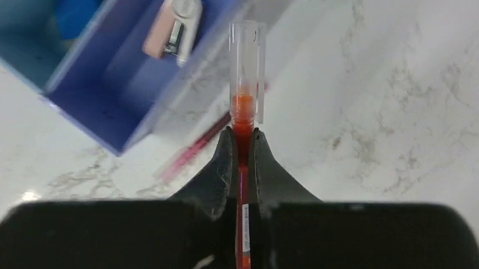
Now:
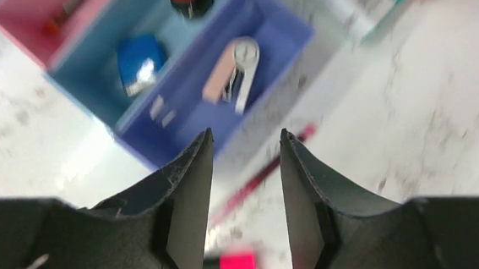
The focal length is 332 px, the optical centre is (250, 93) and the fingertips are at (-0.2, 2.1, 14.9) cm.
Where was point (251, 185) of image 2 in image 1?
[201, 142]
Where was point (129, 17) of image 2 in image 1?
out of view
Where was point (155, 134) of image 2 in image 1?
[96, 94]
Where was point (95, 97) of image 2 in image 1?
[31, 56]
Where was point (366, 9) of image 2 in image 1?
out of view
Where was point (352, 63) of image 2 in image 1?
[309, 13]
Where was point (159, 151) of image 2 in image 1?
[100, 112]
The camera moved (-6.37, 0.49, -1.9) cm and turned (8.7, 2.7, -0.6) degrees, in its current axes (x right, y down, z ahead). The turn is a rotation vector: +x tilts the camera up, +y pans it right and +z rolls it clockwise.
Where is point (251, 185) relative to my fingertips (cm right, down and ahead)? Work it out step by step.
Match in image 1: (201, 142)
Lens distortion: small
Corrected for the turn = (201, 142) rotated by (-8.7, -2.7, 0.6) degrees = (182, 195)
Parallax in x = 182 − 251 = -69 px
Pixels from centre = 182 − 250 = -68 px
Depth = (focal length × move right − pixels from centre × move ahead) / parallax = (332 × (-6.37) − (-68) × (-1.9)) / (-69) = (-2114.84 − 129.2) / (-69) = -2244.04 / (-69) = 32.5 cm
Right of the camera = (x − centre x) × depth / focal length = (251 − 250) × 32.5 / 332 = 0.1 cm
Down from the camera = (y − centre y) × depth / focal length = (185 − 93) × 32.5 / 332 = 9.0 cm
Offset = (right, down, depth) − fingertips = (0.1, 9.0, 32.5) − (-0.2, 2.1, 14.9) = (0.3, 6.9, 17.6) cm
Would closing now pinch that exact spot? no
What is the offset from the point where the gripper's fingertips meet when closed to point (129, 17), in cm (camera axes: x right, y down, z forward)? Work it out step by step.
Match in image 1: out of view, so can't triangulate
Depth ≈ 30.9 cm
Right of the camera = (x − centre x) × depth / focal length = (129 − 250) × 30.9 / 332 = -11.3 cm
Down from the camera = (y − centre y) × depth / focal length = (17 − 93) × 30.9 / 332 = -7.1 cm
Offset = (right, down, depth) − fingertips = (-11.3, -7.1, 30.9) − (-0.2, 2.1, 14.9) = (-11.1, -9.2, 16.0) cm
Would closing now pinch that exact spot? no
